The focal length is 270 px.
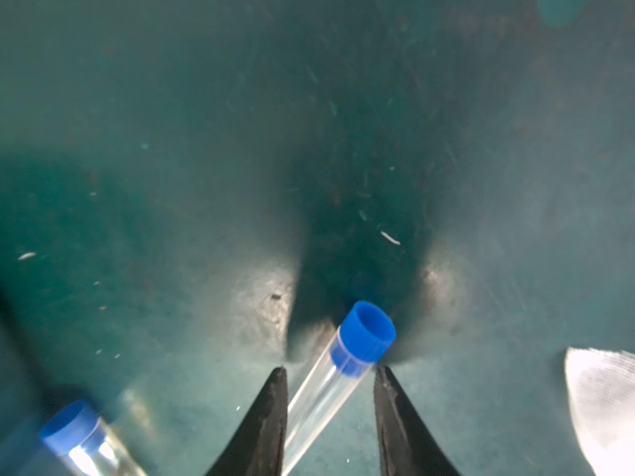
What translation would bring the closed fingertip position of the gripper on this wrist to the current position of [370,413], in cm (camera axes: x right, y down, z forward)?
(1.4, 2.0, 1.7)

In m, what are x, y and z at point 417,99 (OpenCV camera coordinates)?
(0.027, -0.035, 0.070)

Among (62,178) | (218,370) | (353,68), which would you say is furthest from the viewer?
(218,370)

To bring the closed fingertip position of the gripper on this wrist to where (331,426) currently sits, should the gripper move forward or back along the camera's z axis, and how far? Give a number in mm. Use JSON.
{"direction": "forward", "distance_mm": 22}

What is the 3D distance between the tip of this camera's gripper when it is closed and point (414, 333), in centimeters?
3.2

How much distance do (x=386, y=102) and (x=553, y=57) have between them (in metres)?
0.041

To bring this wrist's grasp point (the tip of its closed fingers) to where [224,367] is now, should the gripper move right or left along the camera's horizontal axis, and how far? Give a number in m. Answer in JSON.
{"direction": "left", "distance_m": 0.046}

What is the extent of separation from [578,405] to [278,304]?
0.375 feet

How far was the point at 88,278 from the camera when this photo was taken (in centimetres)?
10.3

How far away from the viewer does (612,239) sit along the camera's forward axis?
77 mm

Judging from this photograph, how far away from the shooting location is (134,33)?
73mm

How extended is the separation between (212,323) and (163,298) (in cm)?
2.0

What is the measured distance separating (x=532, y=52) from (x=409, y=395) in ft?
0.366

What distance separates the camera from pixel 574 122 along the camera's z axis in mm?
67

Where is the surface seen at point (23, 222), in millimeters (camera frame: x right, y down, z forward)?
(-103, -5, 97)

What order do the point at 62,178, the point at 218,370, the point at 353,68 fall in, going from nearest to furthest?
the point at 353,68
the point at 62,178
the point at 218,370

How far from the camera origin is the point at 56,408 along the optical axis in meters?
0.120

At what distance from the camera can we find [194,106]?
0.077 metres

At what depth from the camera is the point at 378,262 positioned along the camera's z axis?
88 millimetres

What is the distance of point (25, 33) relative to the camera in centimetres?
7.6

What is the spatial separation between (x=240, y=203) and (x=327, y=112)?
0.038m

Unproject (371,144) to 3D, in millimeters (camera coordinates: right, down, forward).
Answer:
(16, -25, 75)

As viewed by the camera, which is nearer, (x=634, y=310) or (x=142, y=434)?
(x=634, y=310)

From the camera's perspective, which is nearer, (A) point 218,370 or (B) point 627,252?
(B) point 627,252

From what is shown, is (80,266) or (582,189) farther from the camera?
(80,266)

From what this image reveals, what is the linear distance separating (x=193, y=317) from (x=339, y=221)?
0.067 meters

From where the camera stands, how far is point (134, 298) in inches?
4.11
